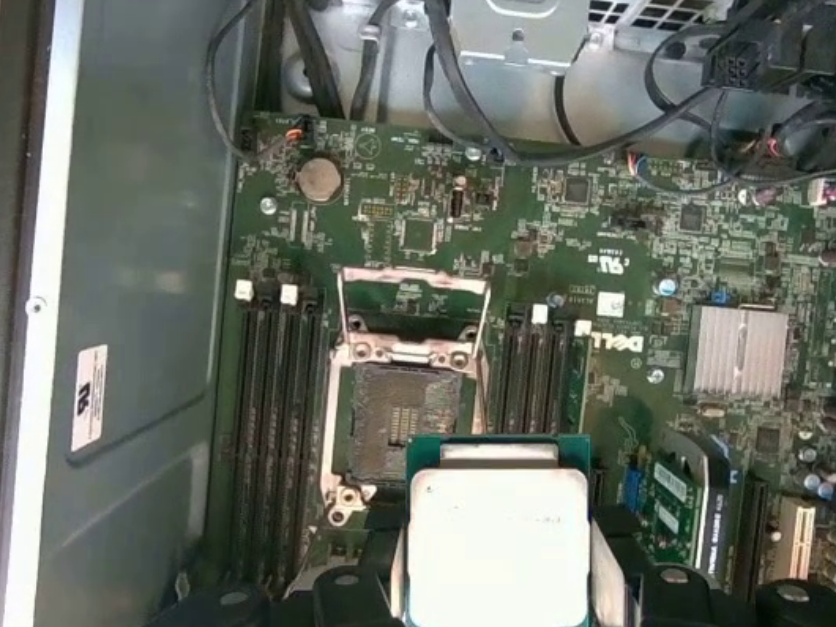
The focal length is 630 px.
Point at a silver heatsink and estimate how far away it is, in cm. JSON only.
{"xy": [737, 352], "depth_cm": 30.4}
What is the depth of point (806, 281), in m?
0.316
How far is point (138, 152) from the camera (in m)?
0.208
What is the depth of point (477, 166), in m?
0.307
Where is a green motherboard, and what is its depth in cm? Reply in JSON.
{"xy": [434, 228], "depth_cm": 30.7}
